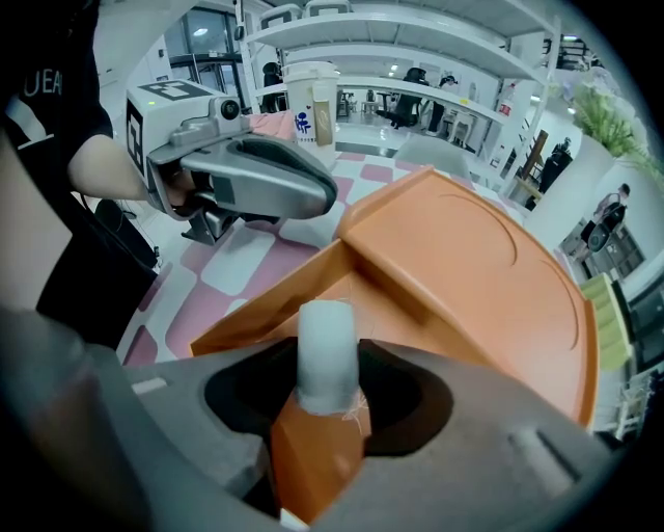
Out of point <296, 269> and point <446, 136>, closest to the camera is point <296, 269>.
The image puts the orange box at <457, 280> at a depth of 7.2 centimeters.
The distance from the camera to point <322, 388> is 7.5 centimeters.
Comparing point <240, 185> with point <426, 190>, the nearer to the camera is point <240, 185>.
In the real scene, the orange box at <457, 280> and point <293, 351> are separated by 10.4 centimeters, point to point.
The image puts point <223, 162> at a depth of 7.6 centimeters.
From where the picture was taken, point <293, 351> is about 8.7 centimeters away.
